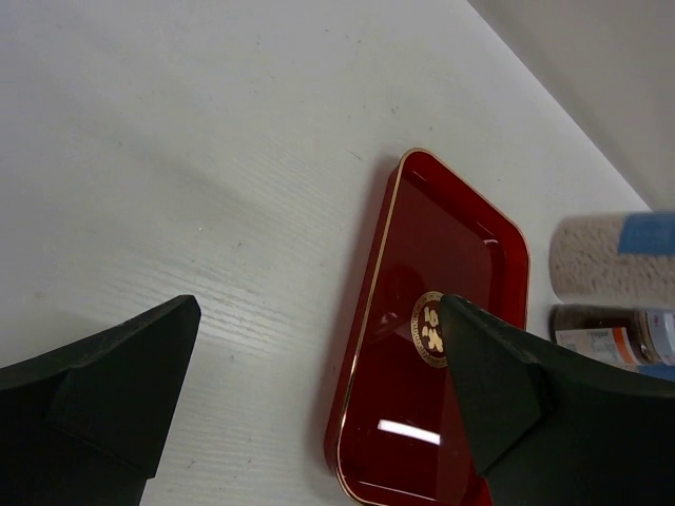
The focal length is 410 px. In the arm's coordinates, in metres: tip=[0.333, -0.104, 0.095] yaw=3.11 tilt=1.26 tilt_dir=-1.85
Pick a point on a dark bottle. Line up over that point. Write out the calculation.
Dark bottle: pixel (612, 332)
Where the gripper would land: (223, 328)
Offset right in the picture: about 0.335 m
Offset up in the picture: about 0.014 m
Picture right, in the arm's axes = (cos(yaw), sin(yaw)) = (cos(3.11), sin(3.11)) = (-1.000, 0.032)
Picture up, in the arm's axes = (-sin(yaw), cos(yaw)) = (-0.032, -1.000)
Move = offset right * picture right + offset up * picture up = 0.335 * (-1.000, 0.032) + 0.014 * (-0.032, -1.000) = (-0.335, -0.003) m
Goal = tip + move = (0.333, -0.104) + (-0.335, -0.003) = (-0.002, -0.107) m
Length of the move = sqrt((-0.335)^2 + (-0.003)^2) = 0.335 m
Already lined up (within 0.02 m)? 0.335 >= 0.02, so no
